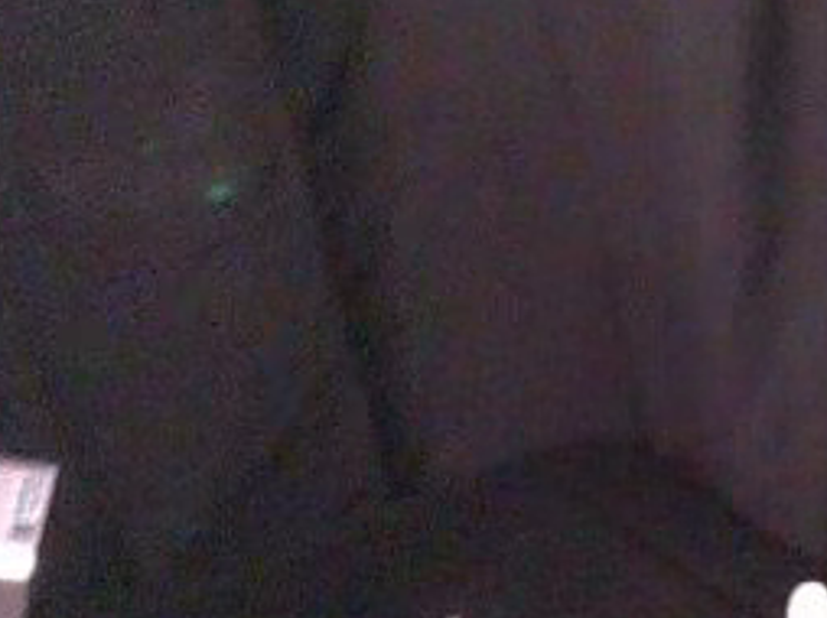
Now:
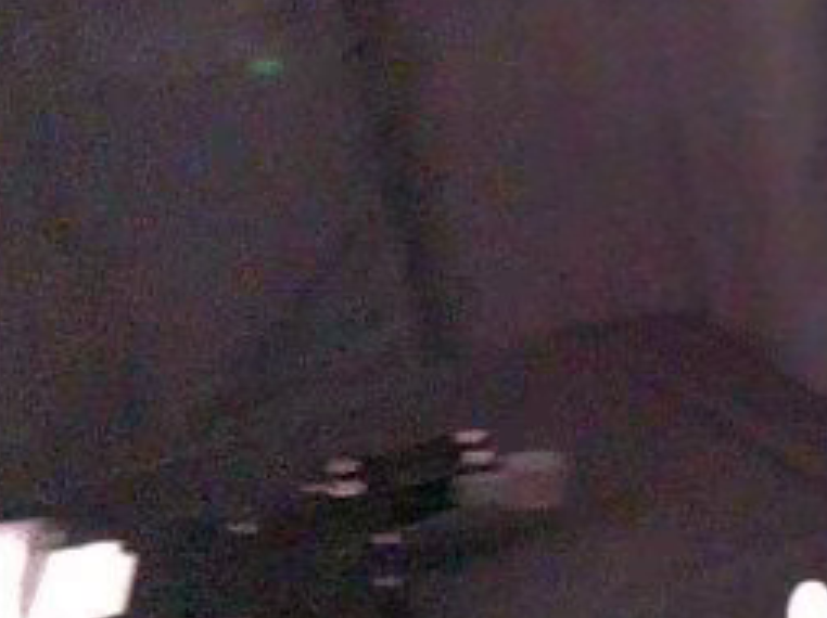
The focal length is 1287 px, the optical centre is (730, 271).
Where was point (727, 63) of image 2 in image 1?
[660, 216]
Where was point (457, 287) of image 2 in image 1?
[415, 427]
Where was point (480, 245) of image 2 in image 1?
[436, 388]
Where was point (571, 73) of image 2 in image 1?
[517, 230]
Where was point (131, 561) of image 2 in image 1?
out of view
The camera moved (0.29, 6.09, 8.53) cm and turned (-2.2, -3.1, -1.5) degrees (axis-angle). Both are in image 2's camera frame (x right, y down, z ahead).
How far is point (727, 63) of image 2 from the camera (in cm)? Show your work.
Same point in image 1: (660, 216)
Lens distortion: small
With the camera's turn undone = (660, 216) rotated by (2.2, 3.1, 1.5) degrees = (732, 166)
Parallax in y = 166 − 63 = 103 px
Pixels from centre = 166 − 271 = -105 px
Depth = (focal length × move down − pixels from centre × move ahead) ÷ parallax = (1287 × 6.09 − (-105) × 8.53) ÷ 103 = (7837.83 − (-895.65)) ÷ 103 = 8733.48 ÷ 103 = 84.8 cm
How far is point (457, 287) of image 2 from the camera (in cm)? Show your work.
Same point in image 1: (415, 427)
Lens distortion: small
With the camera's turn undone = (415, 427) rotated by (2.2, 3.1, 1.5) degrees = (486, 368)
Parallax in y = 368 − 287 = 81 px
Pixels from centre = 368 − 271 = 97 px
Depth = (focal length × move down − pixels from centre × move ahead) ÷ parallax = (1287 × 6.09 − 97 × 8.53) ÷ 81 = (7837.83 − 827.41) ÷ 81 = 7010.42 ÷ 81 = 86.5 cm
